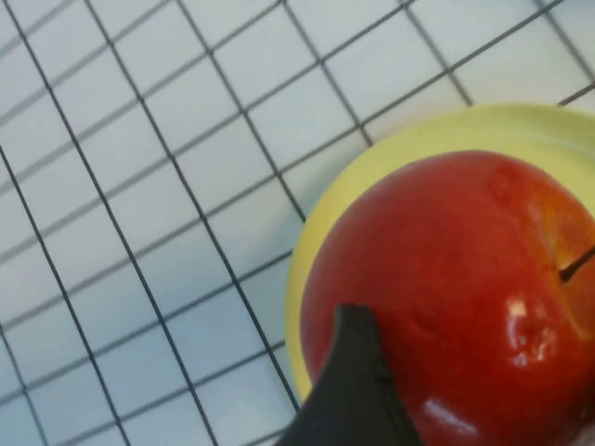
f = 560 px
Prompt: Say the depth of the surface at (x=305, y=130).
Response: About 11.4in.

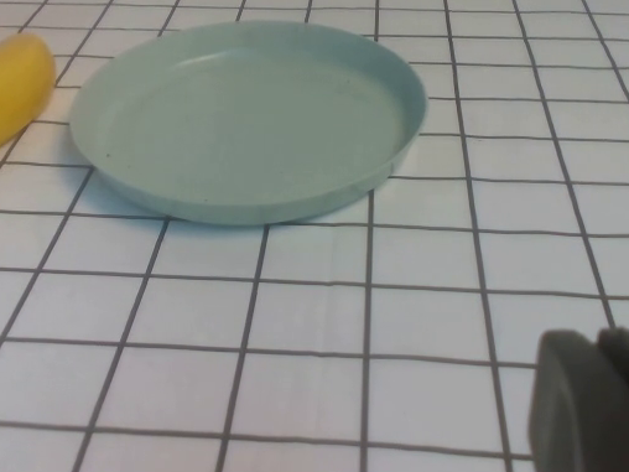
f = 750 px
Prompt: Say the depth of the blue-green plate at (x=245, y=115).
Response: About 16.9in.

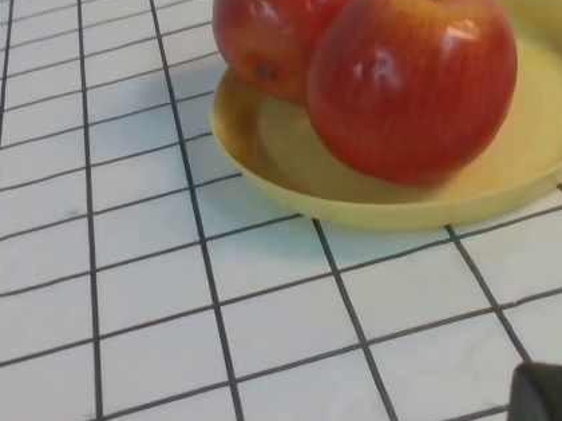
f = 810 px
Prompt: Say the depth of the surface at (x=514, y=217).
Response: About 12.5in.

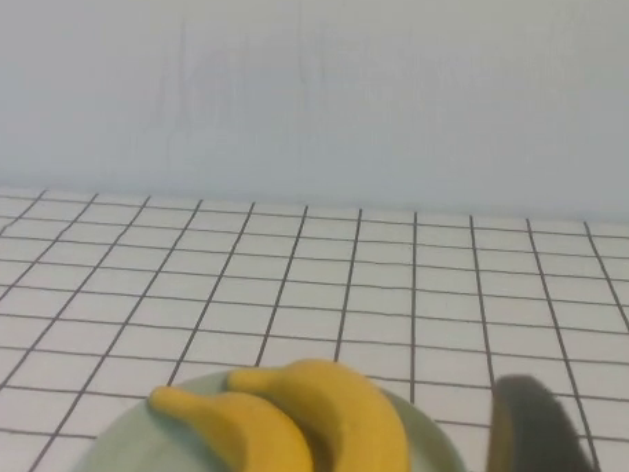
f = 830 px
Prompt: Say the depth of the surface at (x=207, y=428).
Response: About 17.6in.

